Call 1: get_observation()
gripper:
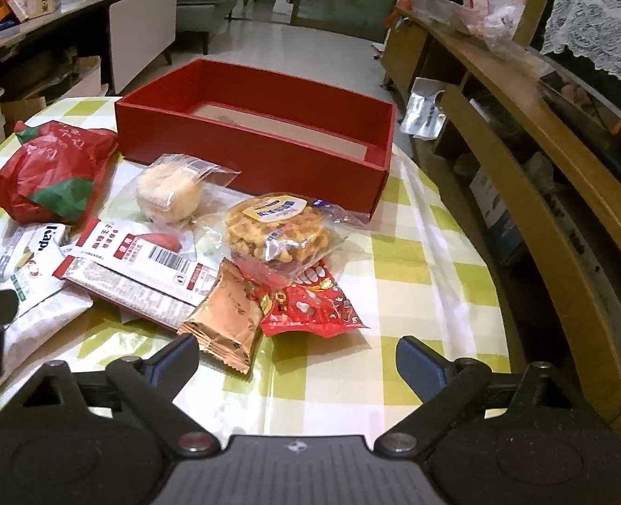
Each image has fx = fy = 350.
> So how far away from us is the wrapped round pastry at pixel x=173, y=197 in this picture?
about 254 mm
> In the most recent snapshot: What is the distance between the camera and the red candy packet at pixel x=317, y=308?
about 230 mm
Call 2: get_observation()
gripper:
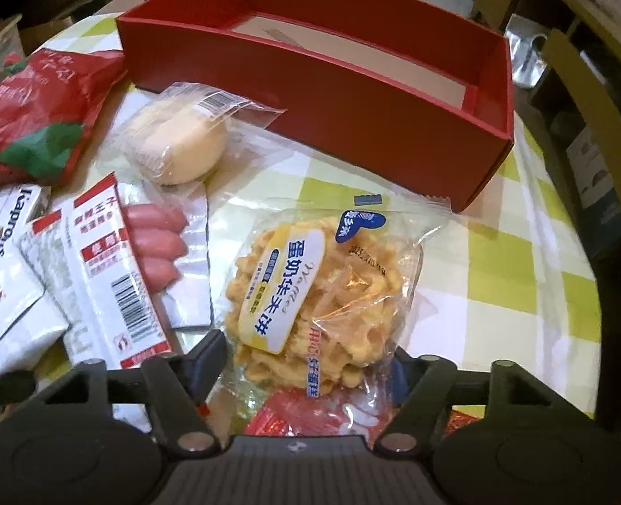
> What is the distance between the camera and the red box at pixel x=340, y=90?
about 176 mm
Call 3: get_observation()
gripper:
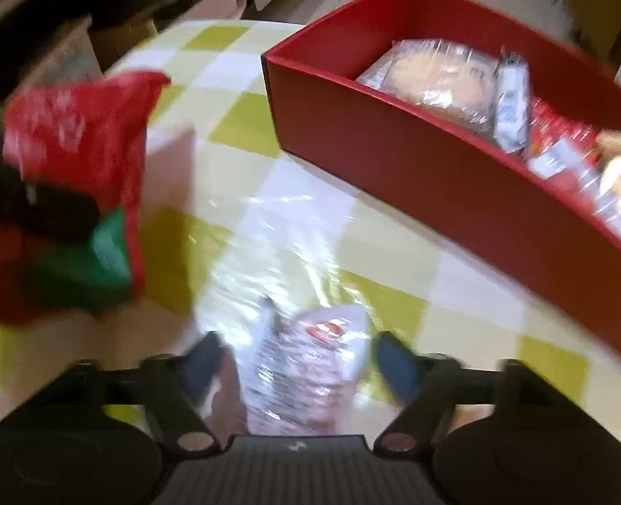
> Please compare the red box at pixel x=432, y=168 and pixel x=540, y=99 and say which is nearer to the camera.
the red box at pixel x=432, y=168
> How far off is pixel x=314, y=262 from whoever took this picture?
about 175 mm
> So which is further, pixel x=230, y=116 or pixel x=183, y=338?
pixel x=230, y=116
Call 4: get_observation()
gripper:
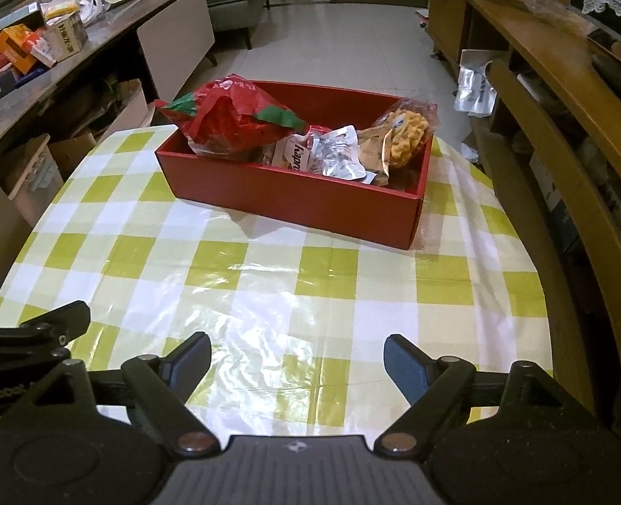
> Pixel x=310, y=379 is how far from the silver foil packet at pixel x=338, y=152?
about 229 mm
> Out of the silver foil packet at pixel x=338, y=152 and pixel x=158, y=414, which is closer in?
pixel x=158, y=414
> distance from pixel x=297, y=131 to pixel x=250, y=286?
about 154 mm
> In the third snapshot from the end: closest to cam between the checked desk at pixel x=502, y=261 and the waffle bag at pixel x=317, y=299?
the waffle bag
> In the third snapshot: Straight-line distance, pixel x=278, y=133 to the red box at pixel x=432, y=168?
about 96 mm
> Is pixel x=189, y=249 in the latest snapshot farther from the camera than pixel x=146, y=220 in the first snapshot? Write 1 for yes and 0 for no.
1
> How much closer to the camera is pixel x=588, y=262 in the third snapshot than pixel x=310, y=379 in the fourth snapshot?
144 mm
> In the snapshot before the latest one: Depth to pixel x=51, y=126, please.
about 107 mm
